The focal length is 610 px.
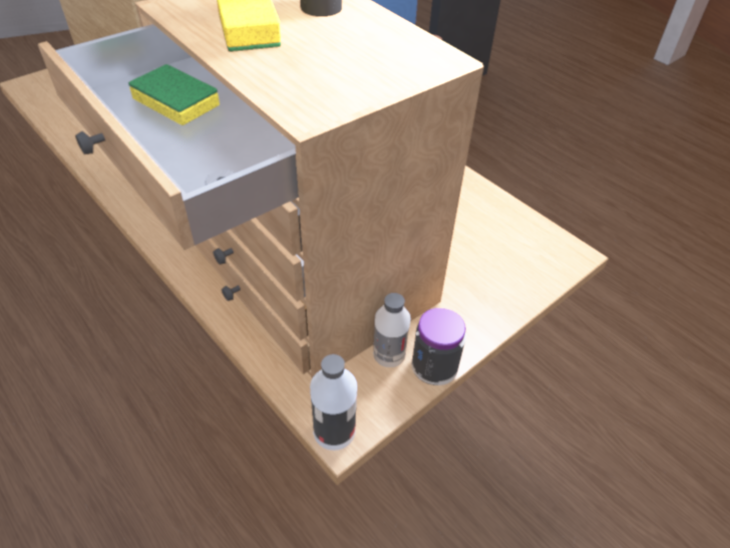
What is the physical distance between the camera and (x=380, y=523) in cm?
174.6

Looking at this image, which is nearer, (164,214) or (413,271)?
(164,214)

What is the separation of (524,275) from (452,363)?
302 millimetres

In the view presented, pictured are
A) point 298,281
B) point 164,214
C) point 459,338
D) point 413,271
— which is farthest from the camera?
point 413,271

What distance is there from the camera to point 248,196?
0.660m

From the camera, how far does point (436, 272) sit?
1011mm

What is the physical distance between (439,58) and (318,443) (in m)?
0.563

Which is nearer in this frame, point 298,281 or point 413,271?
point 298,281

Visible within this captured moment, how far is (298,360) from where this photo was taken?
953mm

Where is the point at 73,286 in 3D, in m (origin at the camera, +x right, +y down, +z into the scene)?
(-1.108, 0.048, 2.322)

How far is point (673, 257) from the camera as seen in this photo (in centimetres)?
251.1

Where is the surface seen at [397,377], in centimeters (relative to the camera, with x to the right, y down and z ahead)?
(5.3, 16.8, 98.1)

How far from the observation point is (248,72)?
0.729 meters

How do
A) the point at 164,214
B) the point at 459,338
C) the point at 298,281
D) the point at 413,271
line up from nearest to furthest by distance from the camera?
the point at 164,214, the point at 298,281, the point at 459,338, the point at 413,271

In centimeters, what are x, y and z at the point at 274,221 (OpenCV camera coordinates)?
(-11.5, -6.6, 76.5)

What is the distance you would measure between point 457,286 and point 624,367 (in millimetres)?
1293

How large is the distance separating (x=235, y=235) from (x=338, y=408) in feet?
1.049

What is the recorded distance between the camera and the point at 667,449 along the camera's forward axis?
6.307ft

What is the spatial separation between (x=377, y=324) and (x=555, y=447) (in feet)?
4.061

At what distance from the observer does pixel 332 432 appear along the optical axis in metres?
0.853

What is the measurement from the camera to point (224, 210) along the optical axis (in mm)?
650

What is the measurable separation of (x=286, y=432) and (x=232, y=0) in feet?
4.703
